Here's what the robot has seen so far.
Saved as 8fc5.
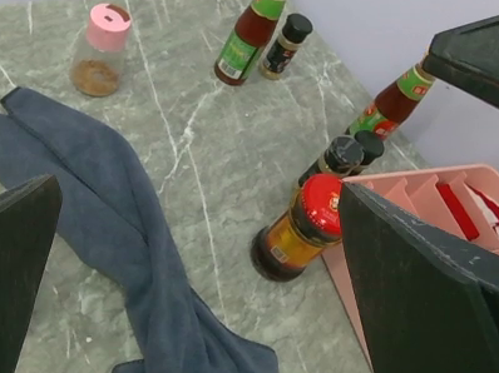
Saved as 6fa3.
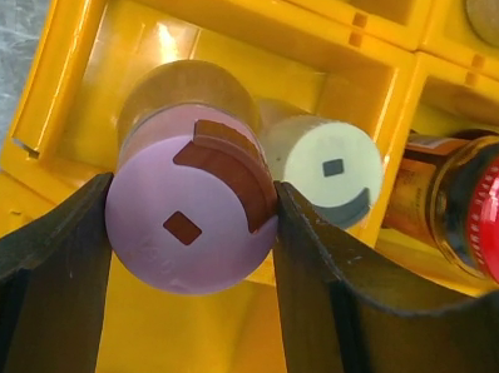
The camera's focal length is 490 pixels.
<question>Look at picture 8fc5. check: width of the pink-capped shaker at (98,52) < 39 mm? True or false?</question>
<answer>false</answer>
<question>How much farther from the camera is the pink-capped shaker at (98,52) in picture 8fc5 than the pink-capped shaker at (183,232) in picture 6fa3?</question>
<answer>439 mm</answer>
